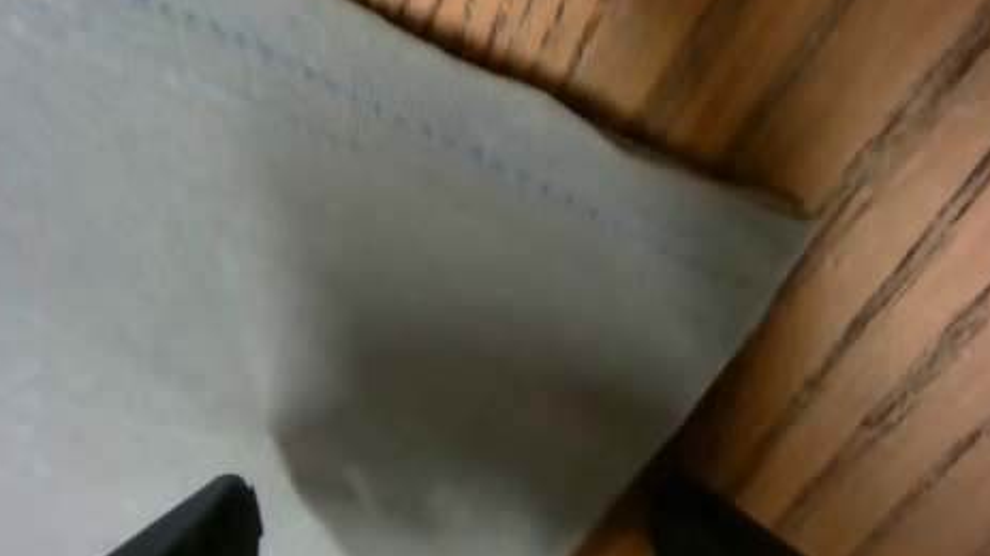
How far is the cloth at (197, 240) beyond where the jaws currently end, along the gripper axis?
A: 1.6 cm
B: 2.6 cm
A
left/right distance from the fingertips to the cloth
A: 3.5 cm left
B: 3.5 cm right
A
Which direction, up or down in its own view, must the hand go to point right at the cloth?
A: down
B: up
B
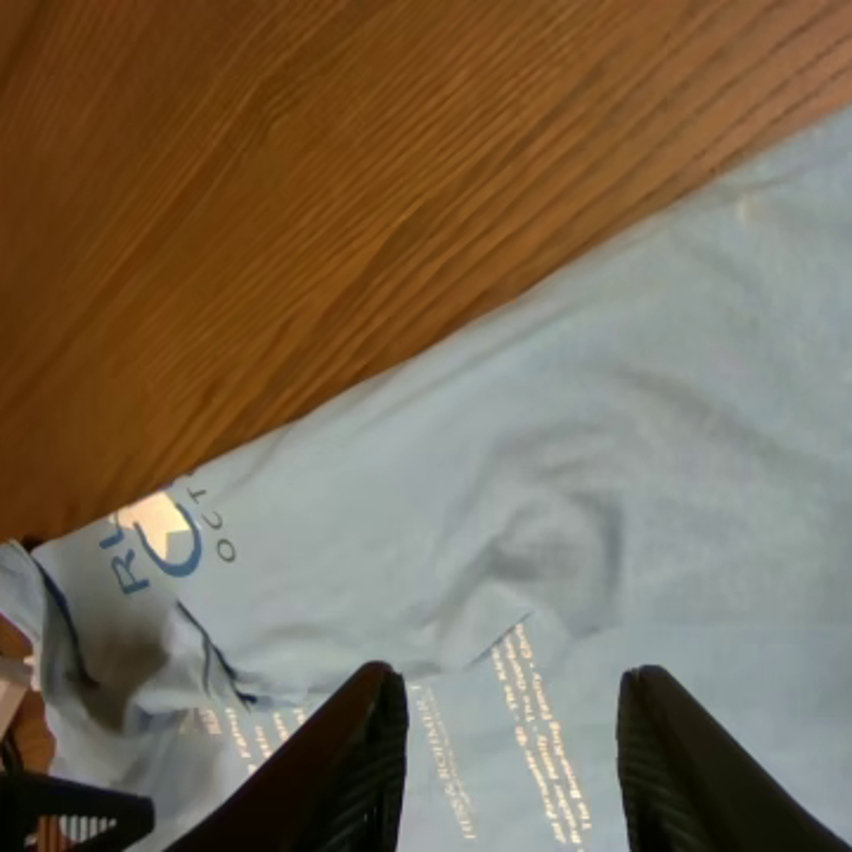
How far is the cloth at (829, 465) beyond where the jaws currently end, along the gripper axis?
A: 96.4 cm
B: 28.5 cm
C: 52.4 cm
D: 15.5 cm
D
left/right distance from the fingertips to the cloth
A: 10.6 cm right
B: 10.6 cm left
A
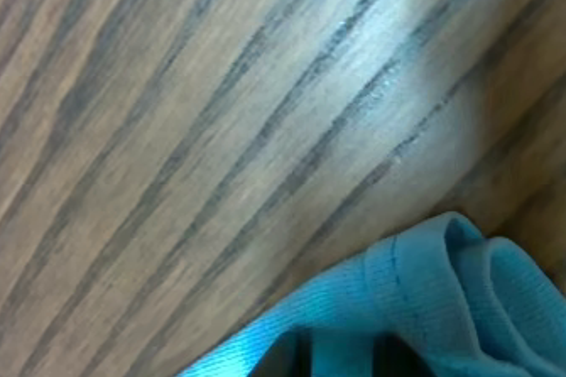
left/right distance from the fingertips to the blue cloth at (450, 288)
1.7 cm right
